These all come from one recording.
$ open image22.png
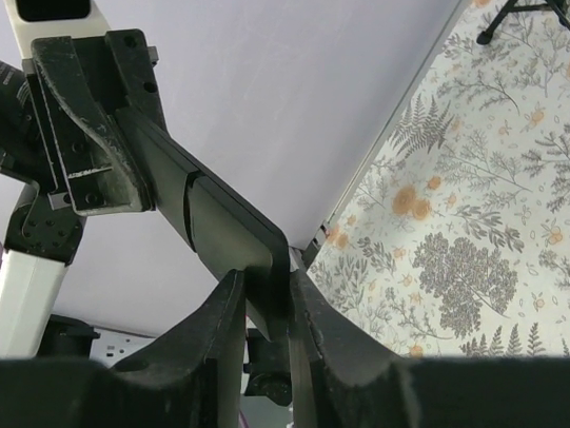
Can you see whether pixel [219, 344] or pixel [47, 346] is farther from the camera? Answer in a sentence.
Measured from the camera, the farther of pixel [219, 344] and pixel [47, 346] is pixel [47, 346].
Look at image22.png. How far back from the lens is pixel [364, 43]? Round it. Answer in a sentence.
Pixel [364, 43] lies at roughly 0.76 m from the camera.
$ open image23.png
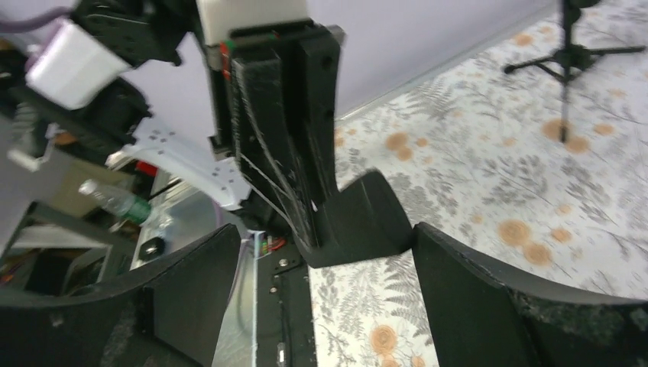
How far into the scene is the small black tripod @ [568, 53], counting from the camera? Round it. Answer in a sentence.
The depth of the small black tripod @ [568, 53] is 0.47 m.
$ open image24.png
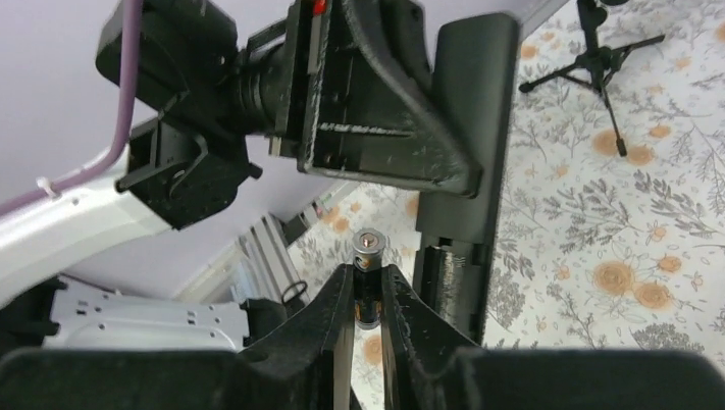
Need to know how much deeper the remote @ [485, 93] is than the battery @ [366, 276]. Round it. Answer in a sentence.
How much farther the remote @ [485, 93] is than the battery @ [366, 276] from the camera: 0.04 m.
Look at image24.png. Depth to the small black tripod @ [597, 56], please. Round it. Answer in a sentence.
Looking through the camera, the small black tripod @ [597, 56] is about 0.54 m away.
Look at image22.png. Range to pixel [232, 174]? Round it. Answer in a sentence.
The depth of pixel [232, 174] is 0.81 m.
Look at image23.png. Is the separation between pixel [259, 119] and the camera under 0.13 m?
No.
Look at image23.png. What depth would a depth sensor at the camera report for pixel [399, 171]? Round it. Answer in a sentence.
Measured from the camera, pixel [399, 171] is 0.61 m away.
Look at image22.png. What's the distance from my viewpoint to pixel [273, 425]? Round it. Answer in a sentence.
The distance from the camera to pixel [273, 425] is 0.75 m.
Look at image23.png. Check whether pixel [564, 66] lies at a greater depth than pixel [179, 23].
Yes.
